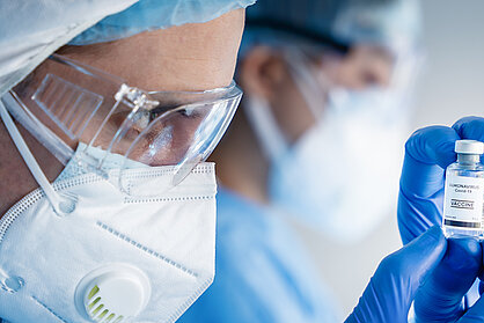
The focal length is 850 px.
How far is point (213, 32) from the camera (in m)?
0.438
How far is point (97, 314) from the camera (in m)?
0.449
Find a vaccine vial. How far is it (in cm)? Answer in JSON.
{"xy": [466, 192], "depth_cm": 43.5}
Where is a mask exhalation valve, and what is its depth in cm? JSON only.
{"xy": [112, 294], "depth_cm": 44.6}
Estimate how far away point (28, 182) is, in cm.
42.7
